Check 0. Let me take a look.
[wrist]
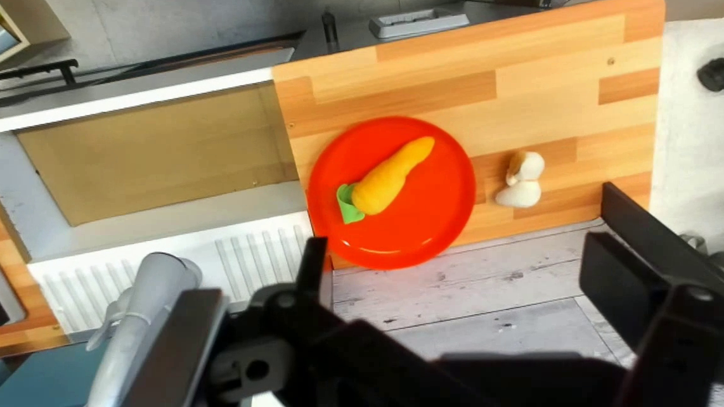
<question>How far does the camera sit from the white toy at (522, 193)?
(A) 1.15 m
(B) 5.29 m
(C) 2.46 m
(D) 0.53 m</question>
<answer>(D)</answer>
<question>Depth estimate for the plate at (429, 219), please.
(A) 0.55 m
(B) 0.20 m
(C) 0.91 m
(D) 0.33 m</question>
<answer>(A)</answer>
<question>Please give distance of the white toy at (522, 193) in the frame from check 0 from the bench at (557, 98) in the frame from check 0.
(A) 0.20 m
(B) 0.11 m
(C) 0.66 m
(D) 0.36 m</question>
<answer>(B)</answer>
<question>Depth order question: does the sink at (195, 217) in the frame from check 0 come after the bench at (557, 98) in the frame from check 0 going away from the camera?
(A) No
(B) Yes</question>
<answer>(B)</answer>
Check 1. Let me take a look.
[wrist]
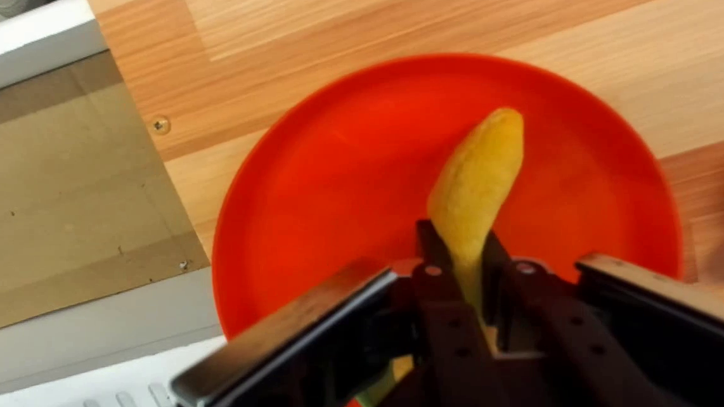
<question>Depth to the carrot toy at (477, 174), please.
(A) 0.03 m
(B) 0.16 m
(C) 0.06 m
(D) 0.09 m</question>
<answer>(B)</answer>
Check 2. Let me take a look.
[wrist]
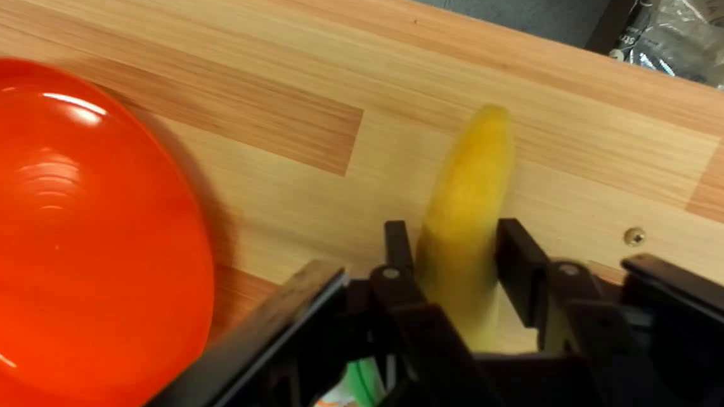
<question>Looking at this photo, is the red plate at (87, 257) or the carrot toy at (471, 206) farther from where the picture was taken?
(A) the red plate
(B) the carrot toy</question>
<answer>(A)</answer>
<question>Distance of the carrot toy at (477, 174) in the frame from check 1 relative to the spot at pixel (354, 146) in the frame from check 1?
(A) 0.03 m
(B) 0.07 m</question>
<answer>(B)</answer>
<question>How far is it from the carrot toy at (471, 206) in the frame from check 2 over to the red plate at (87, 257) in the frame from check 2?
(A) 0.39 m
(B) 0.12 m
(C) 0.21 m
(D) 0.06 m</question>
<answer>(C)</answer>
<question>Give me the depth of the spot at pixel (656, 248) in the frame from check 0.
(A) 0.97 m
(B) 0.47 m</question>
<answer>(B)</answer>
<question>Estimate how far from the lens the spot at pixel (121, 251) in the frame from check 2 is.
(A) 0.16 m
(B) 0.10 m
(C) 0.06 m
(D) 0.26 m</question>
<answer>(D)</answer>
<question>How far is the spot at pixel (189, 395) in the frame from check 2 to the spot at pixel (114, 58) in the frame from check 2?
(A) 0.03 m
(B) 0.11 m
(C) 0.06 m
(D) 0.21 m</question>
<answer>(D)</answer>
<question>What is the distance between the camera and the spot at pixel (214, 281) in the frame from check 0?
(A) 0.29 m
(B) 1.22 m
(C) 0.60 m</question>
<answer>(C)</answer>
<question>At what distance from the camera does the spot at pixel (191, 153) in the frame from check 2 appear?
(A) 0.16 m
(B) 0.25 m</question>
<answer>(B)</answer>
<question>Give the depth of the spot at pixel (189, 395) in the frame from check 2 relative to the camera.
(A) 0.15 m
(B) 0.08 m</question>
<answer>(B)</answer>
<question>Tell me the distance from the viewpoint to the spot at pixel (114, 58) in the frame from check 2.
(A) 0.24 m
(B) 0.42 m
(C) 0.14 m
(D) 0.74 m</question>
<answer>(A)</answer>
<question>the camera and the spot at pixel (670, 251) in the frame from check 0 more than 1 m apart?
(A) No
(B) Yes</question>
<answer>(A)</answer>
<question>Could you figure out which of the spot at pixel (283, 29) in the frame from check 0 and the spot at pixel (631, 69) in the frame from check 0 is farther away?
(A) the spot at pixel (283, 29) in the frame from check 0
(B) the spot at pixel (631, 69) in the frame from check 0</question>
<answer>(A)</answer>
